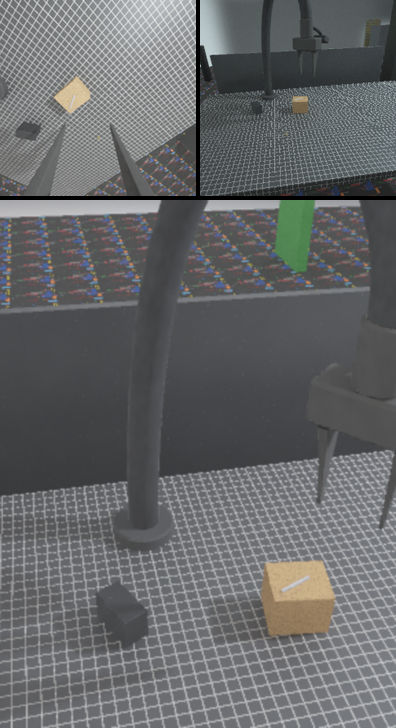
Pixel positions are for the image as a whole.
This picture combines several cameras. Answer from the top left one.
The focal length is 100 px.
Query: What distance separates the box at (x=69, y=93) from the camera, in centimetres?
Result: Somewhere near 26.2 cm.
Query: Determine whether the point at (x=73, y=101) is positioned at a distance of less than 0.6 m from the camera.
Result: Yes
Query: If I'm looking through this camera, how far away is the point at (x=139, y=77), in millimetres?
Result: Approximately 330 mm.
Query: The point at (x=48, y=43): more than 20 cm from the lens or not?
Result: Yes
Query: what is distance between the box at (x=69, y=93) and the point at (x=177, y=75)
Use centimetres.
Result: I'd say 33.0 cm.
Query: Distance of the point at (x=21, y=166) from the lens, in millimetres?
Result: Close to 430 mm.
